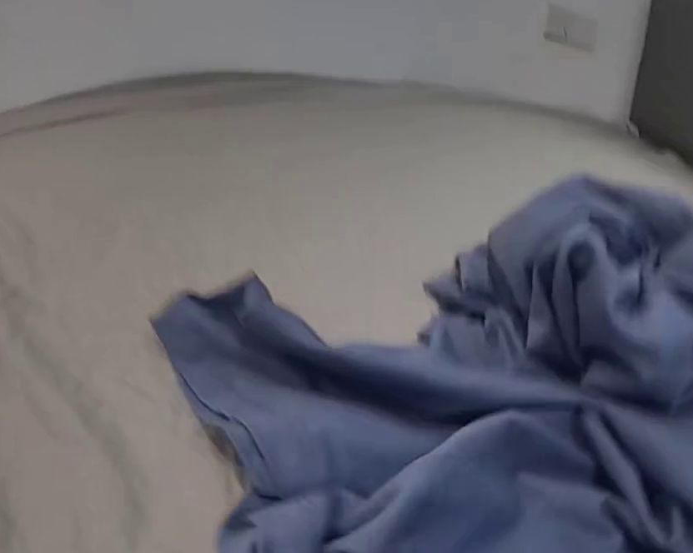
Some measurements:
Checking point (4,386) against point (58,485), the farther from the camera turns out to be point (4,386).
The distance from the camera to point (388,252) is 14.8 inches.
Checking point (44,549) against point (166,380), the farther from the camera turns out to be point (166,380).
Taking depth into account, point (4,386) and point (545,164) are 28.5 inches apart.
Point (174,1) appears at a camera distance of 40.1 inches.
From where the picture was taken, point (545,164) is about 27.1 inches away.
